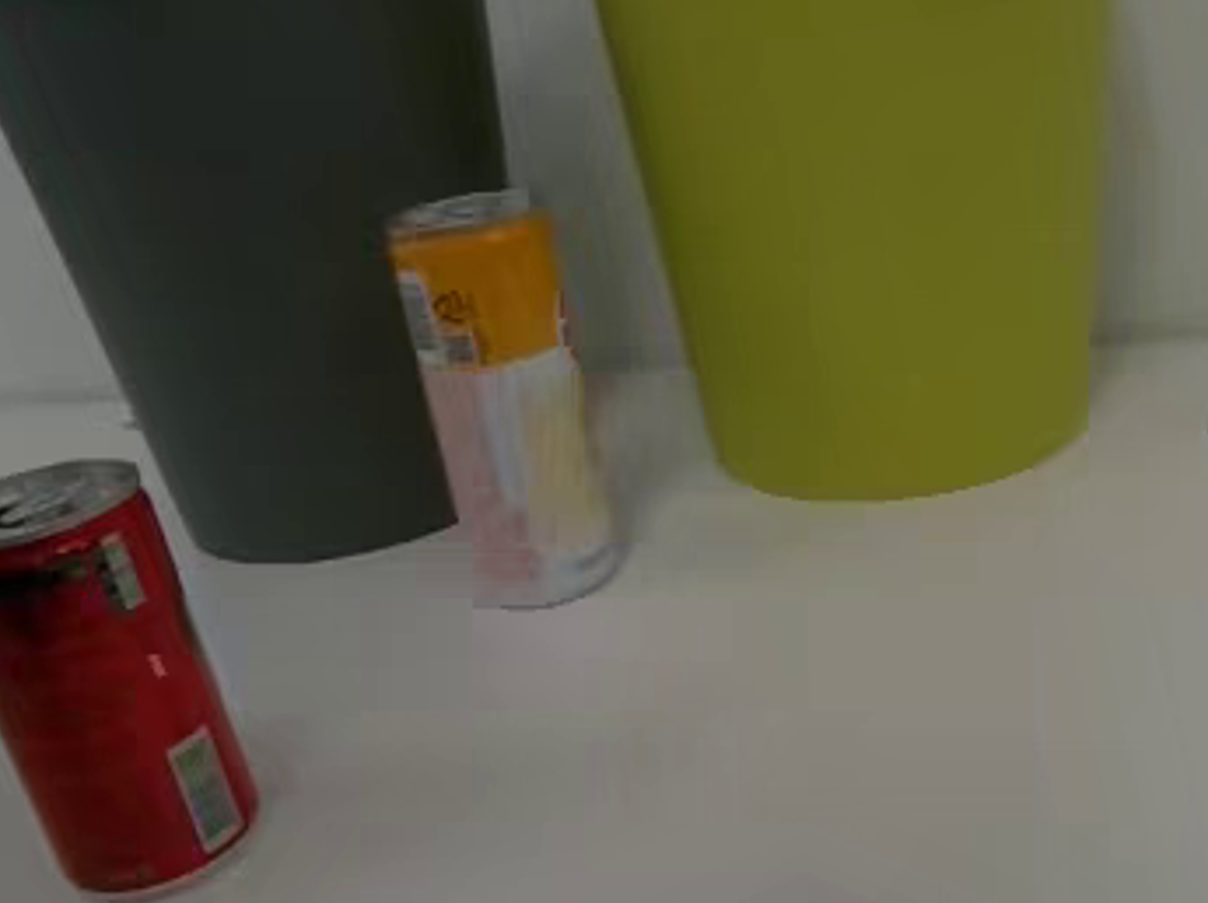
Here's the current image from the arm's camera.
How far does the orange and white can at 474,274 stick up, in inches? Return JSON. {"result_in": 5.2}
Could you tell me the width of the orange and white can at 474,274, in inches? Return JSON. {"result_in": 1.9}
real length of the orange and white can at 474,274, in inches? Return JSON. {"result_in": 5.4}
